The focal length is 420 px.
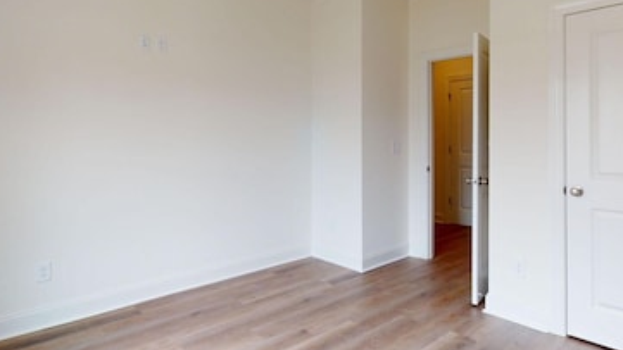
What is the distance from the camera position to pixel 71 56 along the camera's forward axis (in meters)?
2.81

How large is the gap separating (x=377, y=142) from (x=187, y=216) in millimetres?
1862

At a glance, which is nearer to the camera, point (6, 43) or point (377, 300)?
point (6, 43)

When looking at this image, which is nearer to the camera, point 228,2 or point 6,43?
point 6,43

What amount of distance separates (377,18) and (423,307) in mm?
2594

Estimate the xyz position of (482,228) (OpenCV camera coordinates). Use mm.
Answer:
(1329, 402, 3367)

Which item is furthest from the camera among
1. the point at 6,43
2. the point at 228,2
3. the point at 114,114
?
the point at 228,2

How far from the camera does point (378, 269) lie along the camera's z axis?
4065 millimetres

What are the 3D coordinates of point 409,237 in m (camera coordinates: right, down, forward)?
(1.02, 0.63, 4.50)

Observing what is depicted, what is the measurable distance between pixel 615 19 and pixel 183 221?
3.27 metres

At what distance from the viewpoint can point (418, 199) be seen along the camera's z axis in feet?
14.5

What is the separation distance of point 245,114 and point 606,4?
2762 millimetres

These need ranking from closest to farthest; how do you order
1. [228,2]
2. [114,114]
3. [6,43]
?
[6,43]
[114,114]
[228,2]

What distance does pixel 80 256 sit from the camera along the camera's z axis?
2.99 m

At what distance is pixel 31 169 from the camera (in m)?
2.74

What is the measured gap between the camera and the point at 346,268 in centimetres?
411

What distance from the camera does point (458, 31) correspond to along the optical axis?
3.93 metres

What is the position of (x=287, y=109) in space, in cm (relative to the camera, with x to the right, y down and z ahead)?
(-24, -66, 414)

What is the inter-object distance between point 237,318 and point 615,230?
244 cm

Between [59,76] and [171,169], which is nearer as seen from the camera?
[59,76]

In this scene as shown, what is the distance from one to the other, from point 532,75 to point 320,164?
7.12 feet

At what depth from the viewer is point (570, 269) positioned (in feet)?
8.94

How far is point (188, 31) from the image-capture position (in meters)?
3.38
